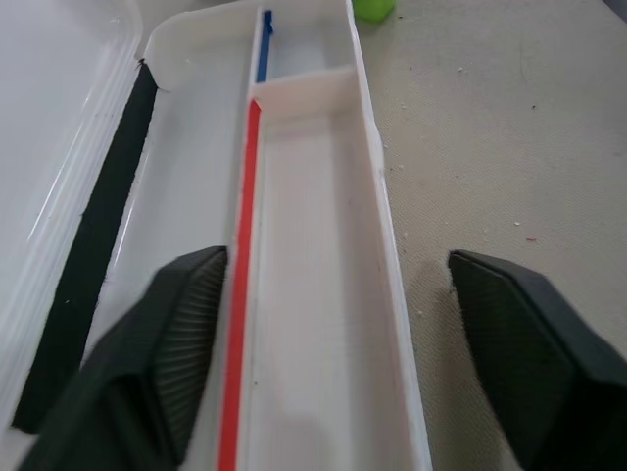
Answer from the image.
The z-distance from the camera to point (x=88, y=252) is eleven centimetres.
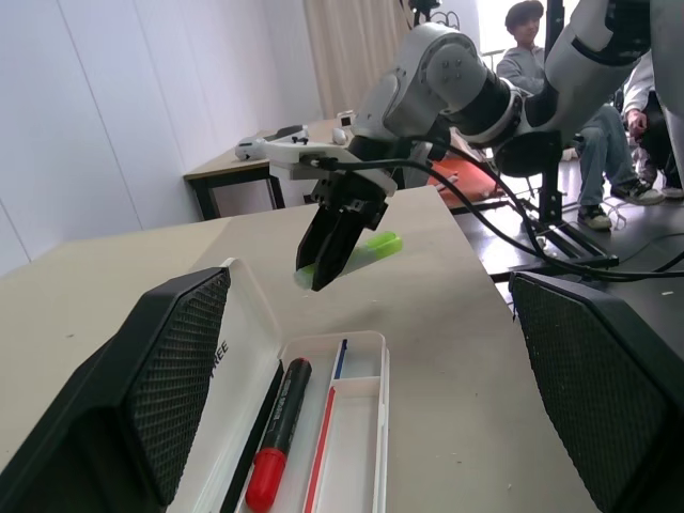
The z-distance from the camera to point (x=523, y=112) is thirty-nine centimetres.
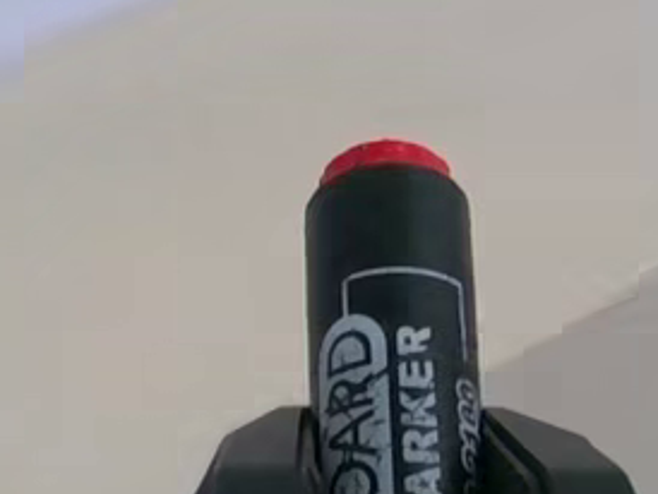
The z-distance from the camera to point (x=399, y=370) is nine centimetres.
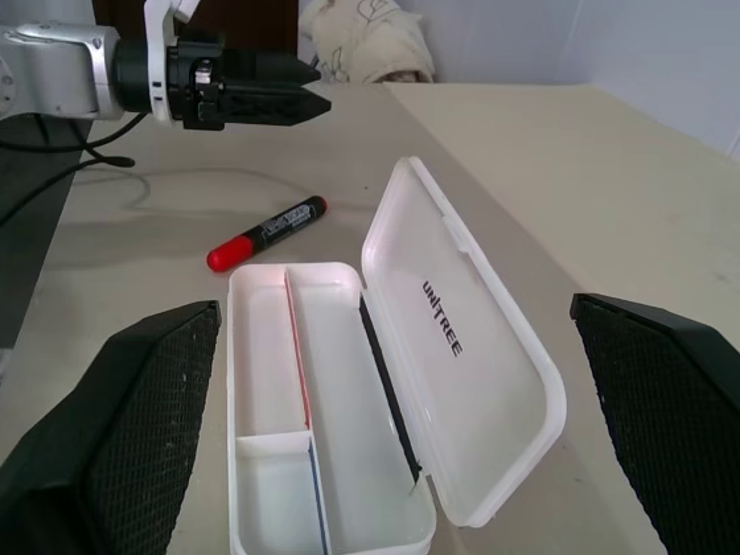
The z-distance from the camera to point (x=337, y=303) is thirty-four centimetres.
